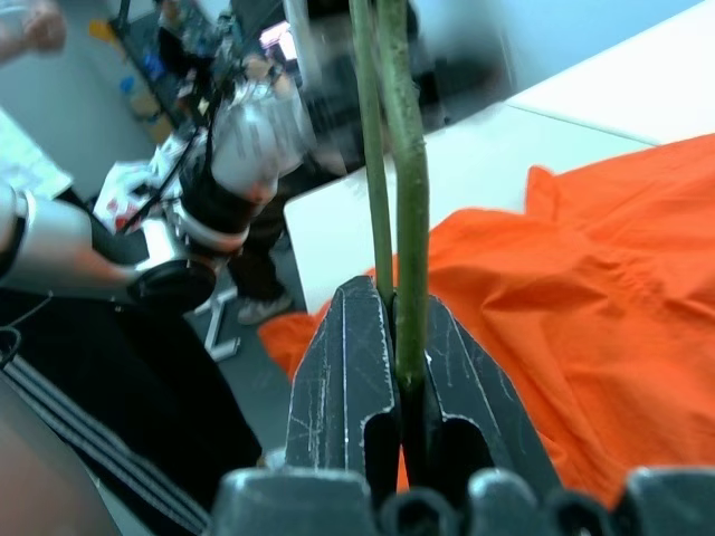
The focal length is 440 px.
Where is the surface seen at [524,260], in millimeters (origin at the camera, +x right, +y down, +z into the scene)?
(125, -4, 316)

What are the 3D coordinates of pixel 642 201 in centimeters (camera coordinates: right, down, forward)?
(23.2, -5.2, 34.6)

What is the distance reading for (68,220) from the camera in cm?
32.1

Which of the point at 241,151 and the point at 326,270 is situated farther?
the point at 326,270

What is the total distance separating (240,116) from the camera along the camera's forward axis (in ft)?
0.992

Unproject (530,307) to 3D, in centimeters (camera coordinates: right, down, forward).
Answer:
(11.6, 2.7, 28.5)

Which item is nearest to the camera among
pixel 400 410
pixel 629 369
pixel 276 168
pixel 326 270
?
pixel 400 410

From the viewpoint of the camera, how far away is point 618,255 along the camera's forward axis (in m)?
0.298

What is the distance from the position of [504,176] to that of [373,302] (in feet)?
1.487

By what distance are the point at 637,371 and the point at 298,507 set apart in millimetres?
243

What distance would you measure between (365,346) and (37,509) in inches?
9.69

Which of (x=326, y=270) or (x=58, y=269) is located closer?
(x=58, y=269)

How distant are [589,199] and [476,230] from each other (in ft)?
0.330

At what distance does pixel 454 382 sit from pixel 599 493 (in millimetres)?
182

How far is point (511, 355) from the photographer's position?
0.869 feet

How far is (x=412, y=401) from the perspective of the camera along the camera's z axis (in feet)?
0.215

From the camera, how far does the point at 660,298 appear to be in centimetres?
26.4

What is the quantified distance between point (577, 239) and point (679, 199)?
8.9 cm

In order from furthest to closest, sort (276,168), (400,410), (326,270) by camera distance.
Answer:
(326,270), (276,168), (400,410)

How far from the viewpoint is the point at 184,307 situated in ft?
1.242

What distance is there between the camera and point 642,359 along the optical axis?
235mm

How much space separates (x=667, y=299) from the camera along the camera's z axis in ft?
0.856

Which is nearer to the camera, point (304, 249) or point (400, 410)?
point (400, 410)
